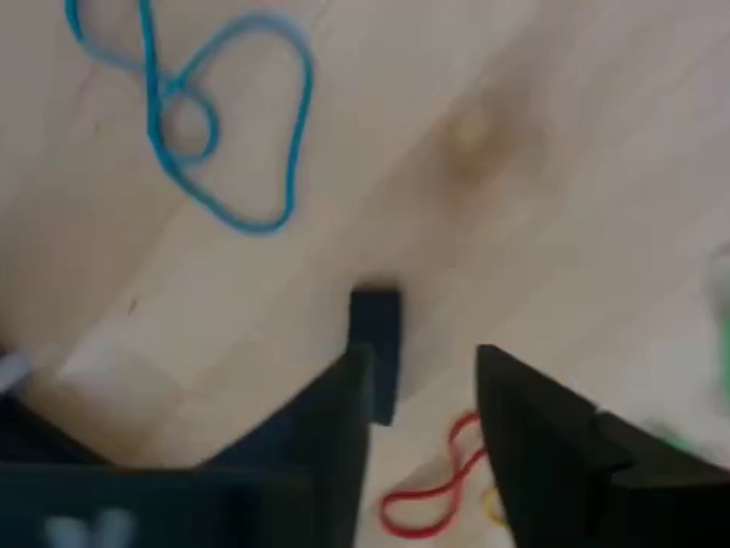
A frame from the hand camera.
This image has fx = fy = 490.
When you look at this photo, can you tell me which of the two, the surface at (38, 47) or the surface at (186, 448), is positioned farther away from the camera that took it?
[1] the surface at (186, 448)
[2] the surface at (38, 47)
[1]
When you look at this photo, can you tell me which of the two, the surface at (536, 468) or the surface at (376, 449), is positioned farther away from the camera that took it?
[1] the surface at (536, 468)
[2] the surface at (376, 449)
[2]
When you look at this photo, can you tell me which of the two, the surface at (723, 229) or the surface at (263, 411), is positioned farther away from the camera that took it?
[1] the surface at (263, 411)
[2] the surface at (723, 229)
[1]
